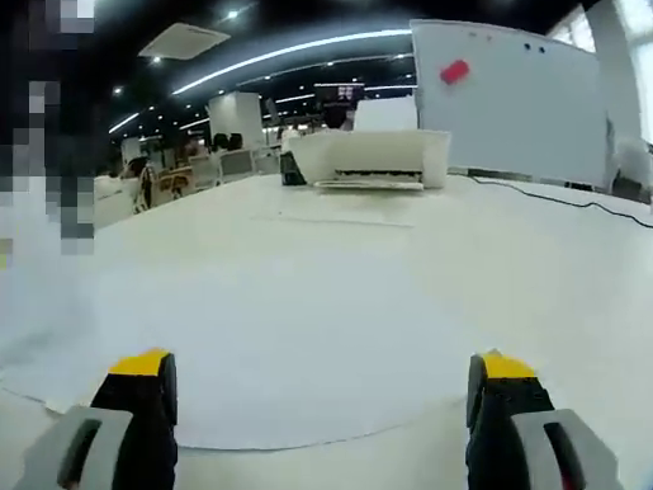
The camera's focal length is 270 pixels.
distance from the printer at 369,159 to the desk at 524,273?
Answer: Roughly 20.3 inches
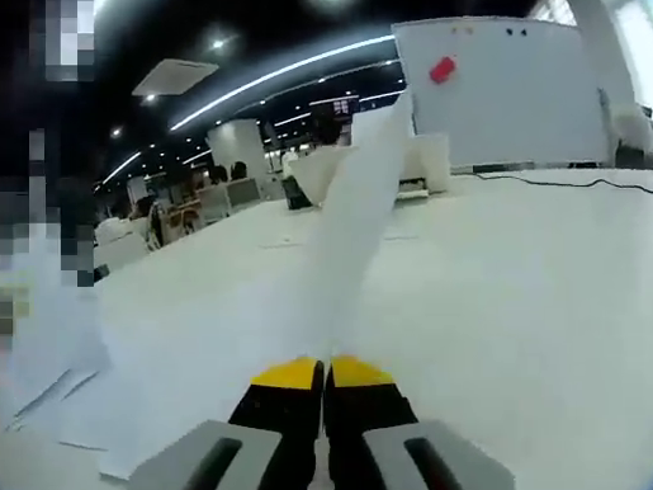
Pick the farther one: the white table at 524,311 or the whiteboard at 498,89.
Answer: The whiteboard
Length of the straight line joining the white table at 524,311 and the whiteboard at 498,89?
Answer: Roughly 35.9 inches
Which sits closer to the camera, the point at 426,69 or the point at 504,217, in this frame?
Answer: The point at 504,217
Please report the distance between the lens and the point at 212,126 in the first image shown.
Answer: Roughly 174.9 inches
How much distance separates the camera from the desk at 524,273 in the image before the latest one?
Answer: Roughly 8.5 inches
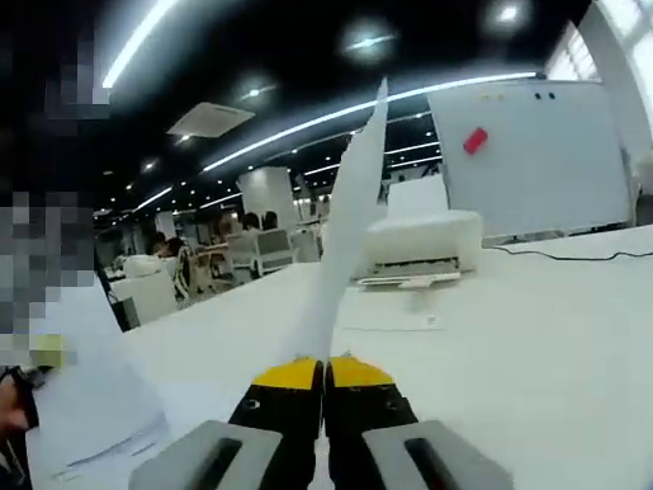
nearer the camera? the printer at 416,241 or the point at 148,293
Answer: The printer at 416,241
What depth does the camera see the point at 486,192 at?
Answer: Roughly 33.0 inches
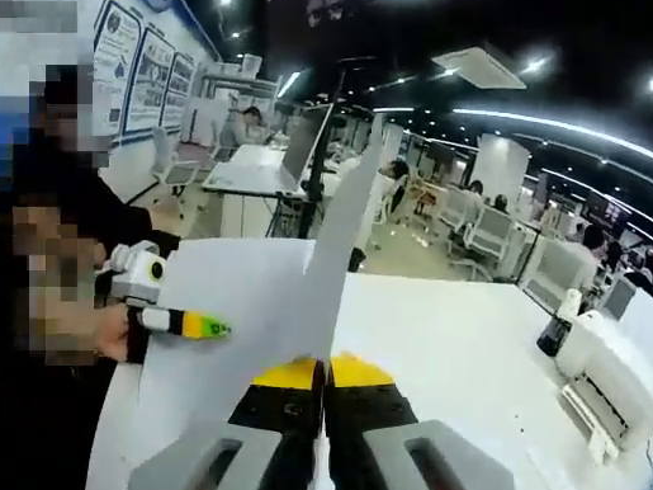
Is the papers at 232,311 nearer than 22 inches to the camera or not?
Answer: Yep
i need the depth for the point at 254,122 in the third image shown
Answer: Roughly 142.6 inches
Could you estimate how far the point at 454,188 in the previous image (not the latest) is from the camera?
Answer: Roughly 34.9 inches
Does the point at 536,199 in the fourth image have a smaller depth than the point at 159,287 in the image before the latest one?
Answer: Nope
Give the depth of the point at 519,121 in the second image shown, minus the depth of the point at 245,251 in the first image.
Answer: 14.3 inches
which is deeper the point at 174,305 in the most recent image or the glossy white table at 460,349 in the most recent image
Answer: The glossy white table at 460,349 in the most recent image
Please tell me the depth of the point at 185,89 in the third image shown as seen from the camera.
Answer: Roughly 90.4 inches
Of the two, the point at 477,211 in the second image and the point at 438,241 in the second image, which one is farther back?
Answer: The point at 477,211 in the second image
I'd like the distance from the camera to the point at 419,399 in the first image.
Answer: Roughly 4.7 inches
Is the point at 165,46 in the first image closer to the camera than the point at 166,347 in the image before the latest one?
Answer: Nope
